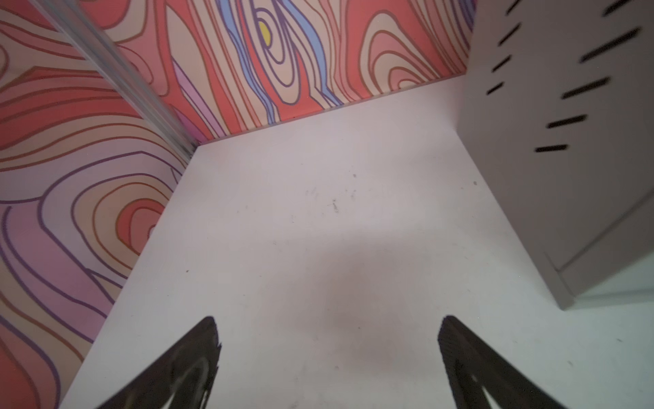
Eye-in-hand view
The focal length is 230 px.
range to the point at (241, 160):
0.415 meters.
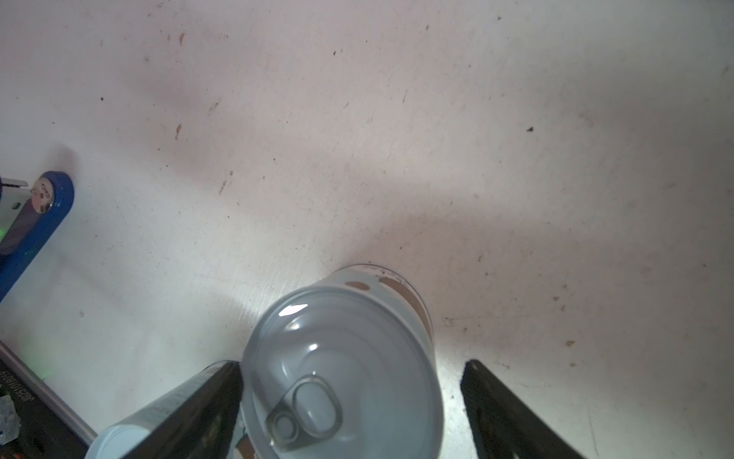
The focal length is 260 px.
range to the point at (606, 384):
0.120 meters.
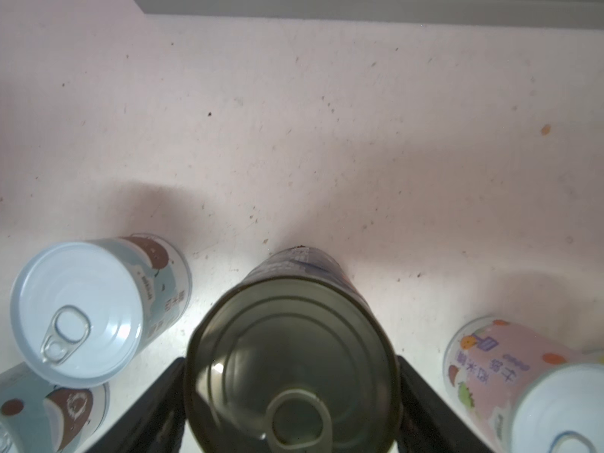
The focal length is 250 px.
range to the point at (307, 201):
0.192 meters.
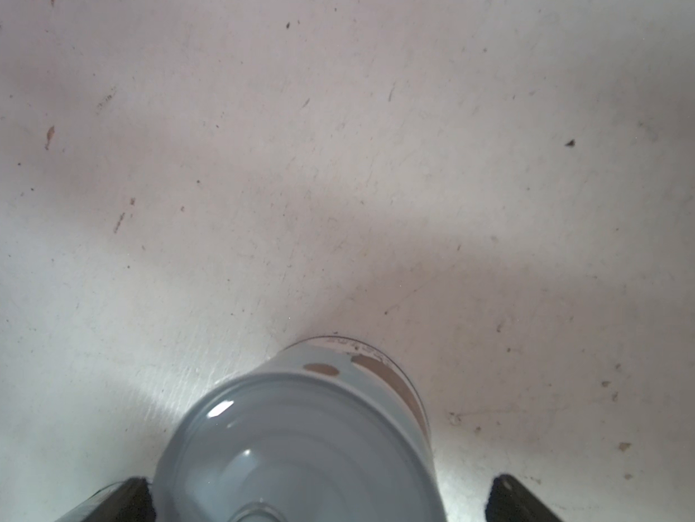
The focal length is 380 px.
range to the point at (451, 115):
0.148 meters.
